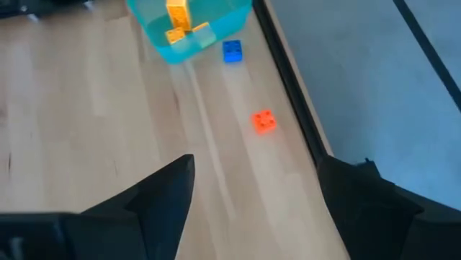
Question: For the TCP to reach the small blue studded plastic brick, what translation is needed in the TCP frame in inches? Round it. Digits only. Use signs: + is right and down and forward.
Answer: (+0, -2, +14)

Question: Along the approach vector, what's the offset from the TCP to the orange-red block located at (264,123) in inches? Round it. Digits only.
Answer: 10

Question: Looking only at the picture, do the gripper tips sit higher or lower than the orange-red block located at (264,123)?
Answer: lower

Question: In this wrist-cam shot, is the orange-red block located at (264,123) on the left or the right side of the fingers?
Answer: right

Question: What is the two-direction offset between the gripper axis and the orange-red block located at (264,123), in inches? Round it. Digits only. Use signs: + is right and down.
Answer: (+2, +3)

